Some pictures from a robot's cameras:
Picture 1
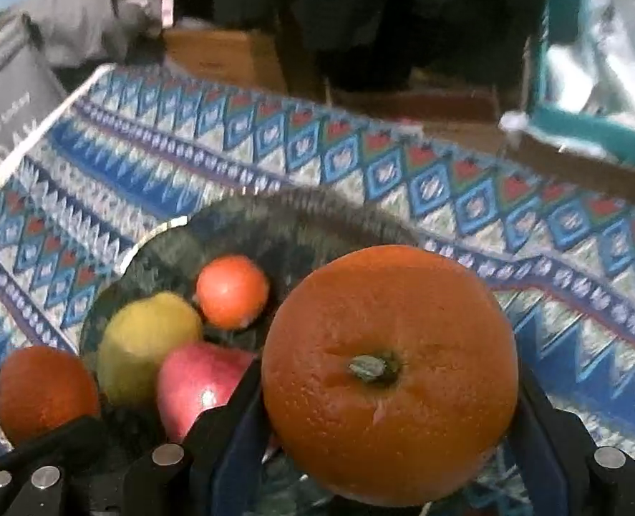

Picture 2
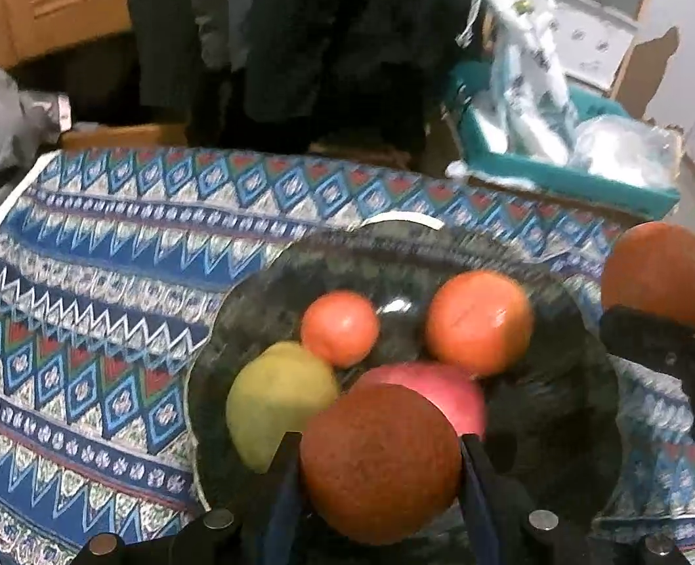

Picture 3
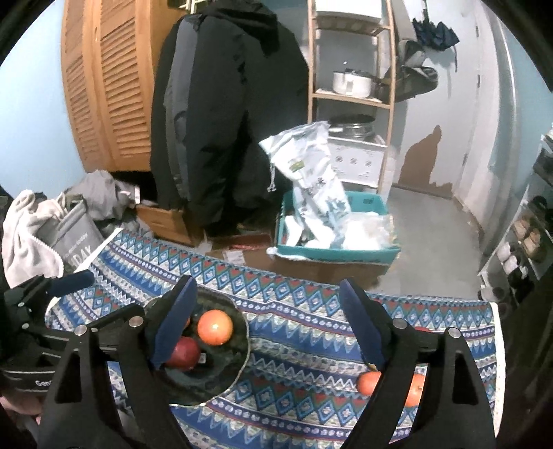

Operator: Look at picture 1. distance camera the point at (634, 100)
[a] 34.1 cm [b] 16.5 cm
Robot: a
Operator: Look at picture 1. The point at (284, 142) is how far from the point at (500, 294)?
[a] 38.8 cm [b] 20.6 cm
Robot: b
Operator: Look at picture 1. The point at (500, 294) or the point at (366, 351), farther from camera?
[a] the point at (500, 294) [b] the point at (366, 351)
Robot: a
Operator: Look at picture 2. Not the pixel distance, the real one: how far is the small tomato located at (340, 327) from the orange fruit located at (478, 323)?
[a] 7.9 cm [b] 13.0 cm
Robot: a
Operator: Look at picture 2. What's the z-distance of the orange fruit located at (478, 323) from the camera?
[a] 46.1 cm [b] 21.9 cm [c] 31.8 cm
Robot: b
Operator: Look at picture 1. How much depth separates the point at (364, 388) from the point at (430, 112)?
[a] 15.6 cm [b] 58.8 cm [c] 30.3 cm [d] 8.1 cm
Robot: b
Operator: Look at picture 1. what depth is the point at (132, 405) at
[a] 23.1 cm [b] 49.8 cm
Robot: a
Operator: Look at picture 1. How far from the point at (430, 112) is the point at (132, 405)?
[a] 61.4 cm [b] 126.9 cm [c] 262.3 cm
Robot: a
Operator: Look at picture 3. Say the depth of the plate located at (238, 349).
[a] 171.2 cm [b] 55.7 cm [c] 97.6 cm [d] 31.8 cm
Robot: d
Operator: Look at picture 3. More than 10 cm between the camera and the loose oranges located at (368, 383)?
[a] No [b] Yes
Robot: b
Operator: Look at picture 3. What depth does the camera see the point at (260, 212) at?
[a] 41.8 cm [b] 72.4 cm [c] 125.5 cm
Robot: b
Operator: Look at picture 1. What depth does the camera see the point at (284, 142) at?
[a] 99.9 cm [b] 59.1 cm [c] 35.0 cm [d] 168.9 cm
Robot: c
